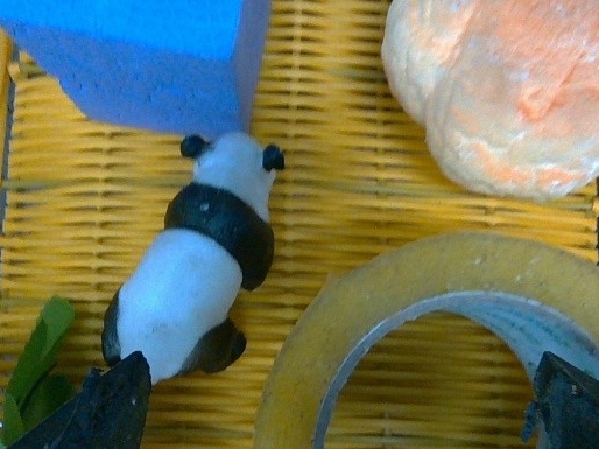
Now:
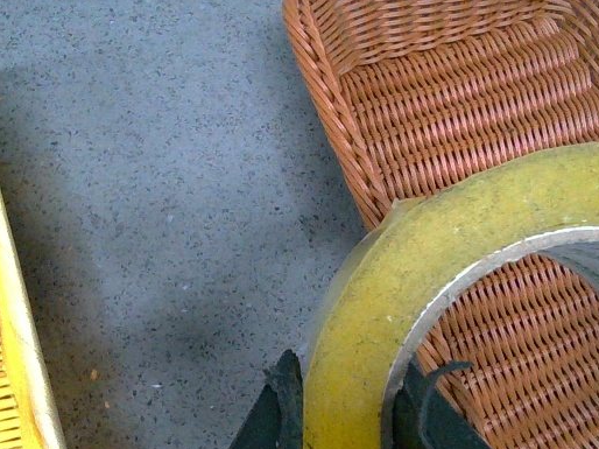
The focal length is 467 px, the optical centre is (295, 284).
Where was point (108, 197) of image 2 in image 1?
out of view
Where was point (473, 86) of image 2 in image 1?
out of view
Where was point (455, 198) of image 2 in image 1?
moved
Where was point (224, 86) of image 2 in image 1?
out of view
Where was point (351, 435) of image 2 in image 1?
moved
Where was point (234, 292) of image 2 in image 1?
out of view
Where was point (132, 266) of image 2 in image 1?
out of view
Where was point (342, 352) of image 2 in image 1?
moved
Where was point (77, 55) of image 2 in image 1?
out of view
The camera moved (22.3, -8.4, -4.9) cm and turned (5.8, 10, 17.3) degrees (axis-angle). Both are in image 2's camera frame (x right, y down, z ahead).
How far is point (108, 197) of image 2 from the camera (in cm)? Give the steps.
Same point in image 1: out of view, so can't triangulate
Depth by eye ≈ 27.3 cm
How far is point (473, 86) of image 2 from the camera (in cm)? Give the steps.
Same point in image 1: out of view, so can't triangulate
Depth by eye ≈ 30.3 cm
